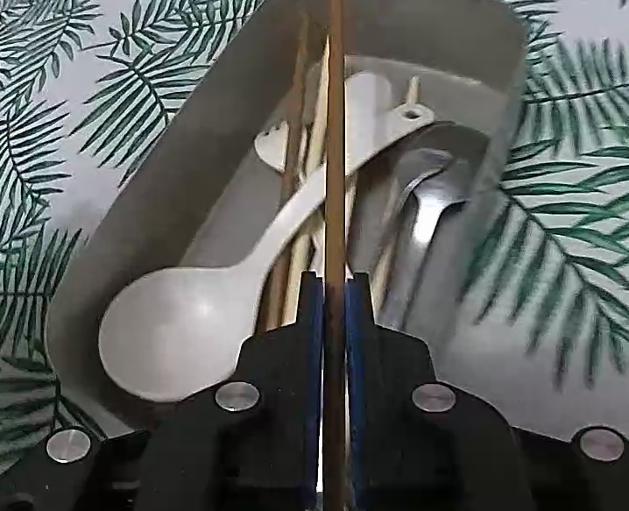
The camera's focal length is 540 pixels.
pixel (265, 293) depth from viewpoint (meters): 0.21
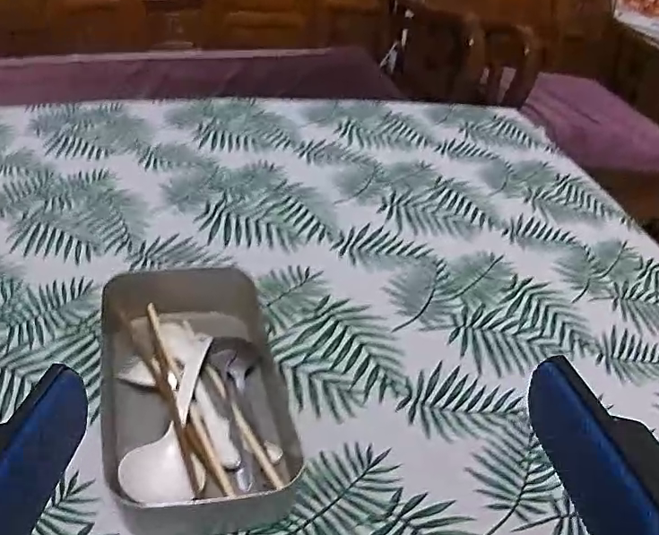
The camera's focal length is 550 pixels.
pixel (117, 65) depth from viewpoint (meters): 1.22
